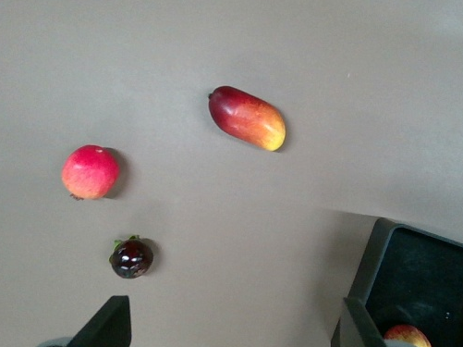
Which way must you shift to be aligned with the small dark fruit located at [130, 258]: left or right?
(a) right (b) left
b
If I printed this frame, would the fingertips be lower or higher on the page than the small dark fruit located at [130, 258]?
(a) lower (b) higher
a
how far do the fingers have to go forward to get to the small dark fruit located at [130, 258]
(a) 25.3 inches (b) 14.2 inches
b
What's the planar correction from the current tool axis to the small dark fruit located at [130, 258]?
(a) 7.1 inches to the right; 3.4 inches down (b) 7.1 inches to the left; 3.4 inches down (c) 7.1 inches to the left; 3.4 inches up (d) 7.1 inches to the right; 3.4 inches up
b
